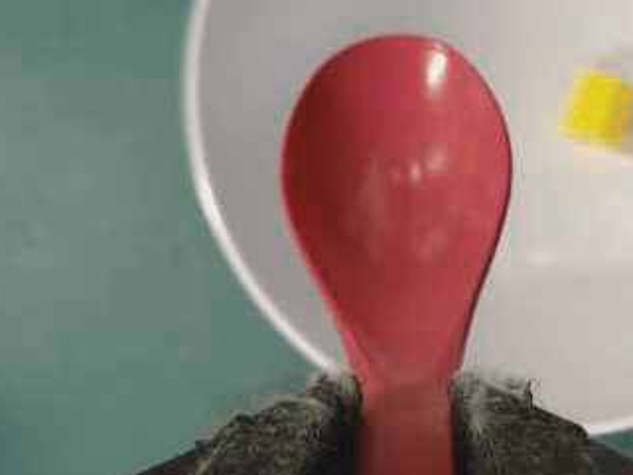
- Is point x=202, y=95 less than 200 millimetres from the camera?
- no
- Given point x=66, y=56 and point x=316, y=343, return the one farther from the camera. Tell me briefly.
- Of point x=66, y=56 and point x=316, y=343, the more remote from the camera is point x=66, y=56.
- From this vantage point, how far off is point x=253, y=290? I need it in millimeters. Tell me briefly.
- In this image, the depth of point x=253, y=290 is roughly 266 millimetres.
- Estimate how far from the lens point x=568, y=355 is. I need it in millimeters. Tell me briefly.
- The estimated depth of point x=568, y=355 from the camera is 272 millimetres.
